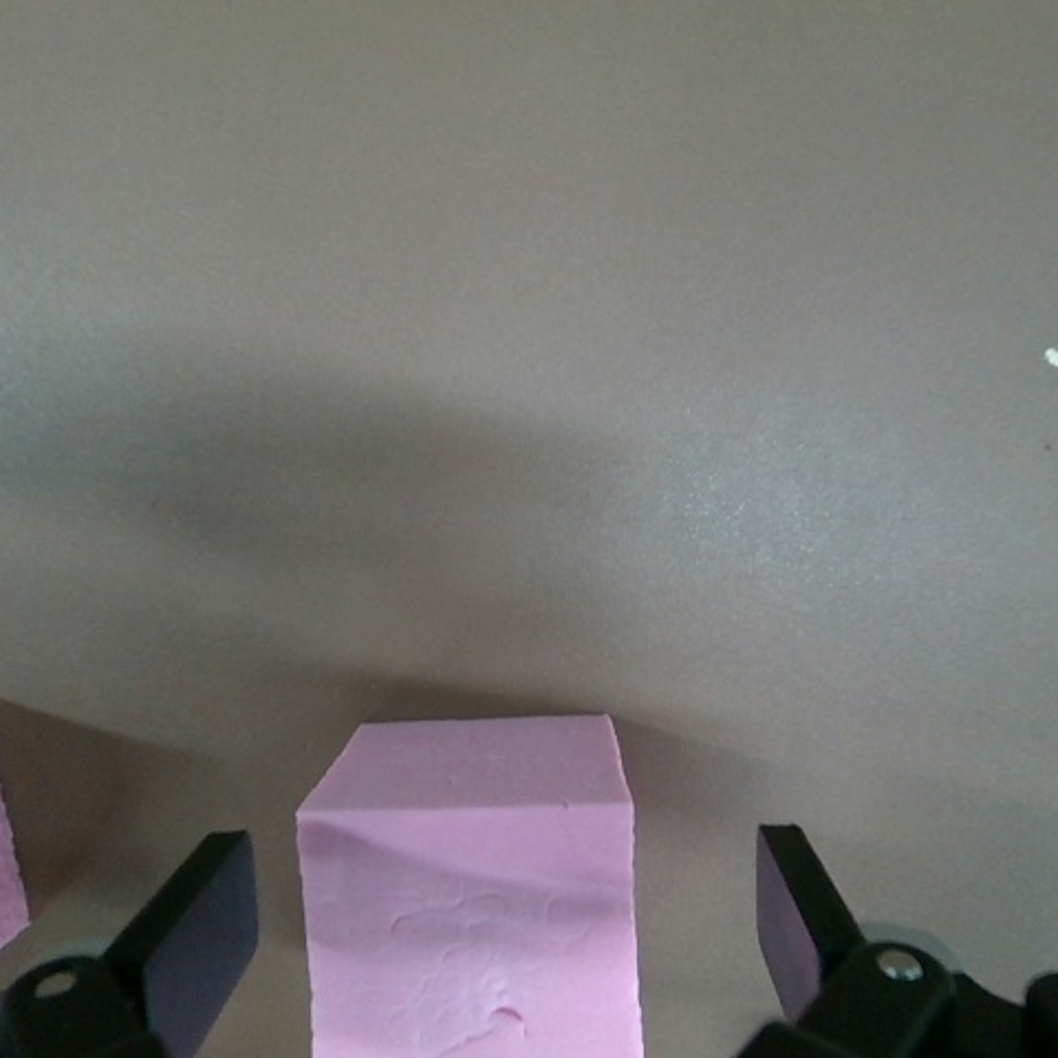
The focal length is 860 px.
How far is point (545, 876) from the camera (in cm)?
15.0
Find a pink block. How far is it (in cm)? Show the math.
Location: (466, 847)
Opposite edges: (304, 896), (630, 885)
Size in pixels = sqrt((630 - 304)^2 + (896 - 885)^2) = 326 px
True size: about 5.7 cm
Distance from the camera = focal length * true size / size in pixels = 860 * 5.7 / 326 = 15.0 cm
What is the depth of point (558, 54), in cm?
20.4
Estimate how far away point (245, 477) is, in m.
0.207
